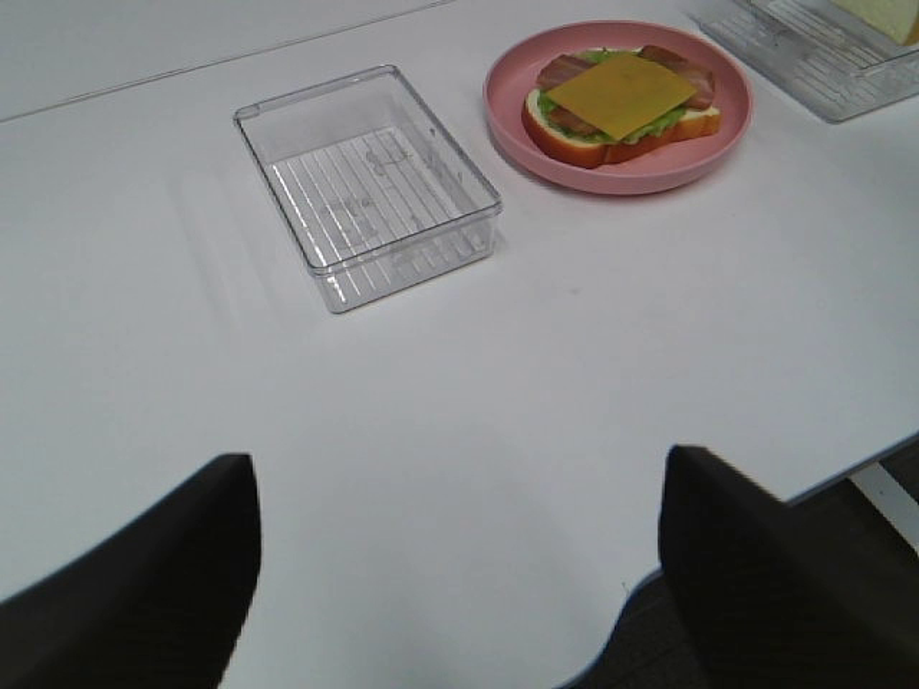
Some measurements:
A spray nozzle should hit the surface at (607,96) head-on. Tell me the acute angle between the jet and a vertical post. ~2 deg
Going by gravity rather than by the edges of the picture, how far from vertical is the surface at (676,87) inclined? ~86 deg
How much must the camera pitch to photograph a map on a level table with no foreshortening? ~37 deg
